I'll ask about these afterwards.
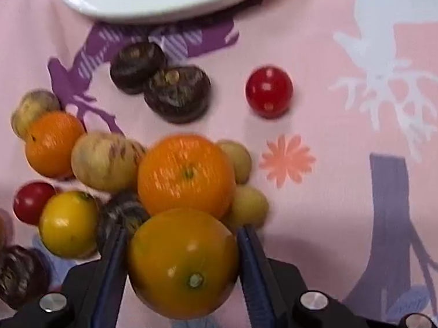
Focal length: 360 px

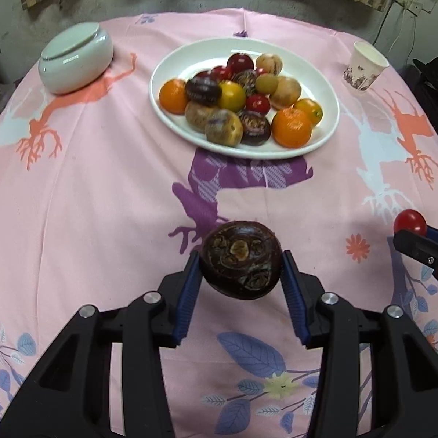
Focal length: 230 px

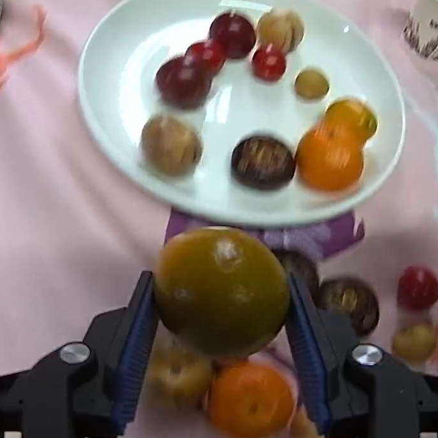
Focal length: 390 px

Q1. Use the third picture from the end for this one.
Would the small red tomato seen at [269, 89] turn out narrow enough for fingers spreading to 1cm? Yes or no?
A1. no

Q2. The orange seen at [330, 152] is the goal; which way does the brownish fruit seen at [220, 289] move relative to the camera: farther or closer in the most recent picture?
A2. farther

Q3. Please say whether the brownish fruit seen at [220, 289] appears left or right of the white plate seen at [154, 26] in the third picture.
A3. right

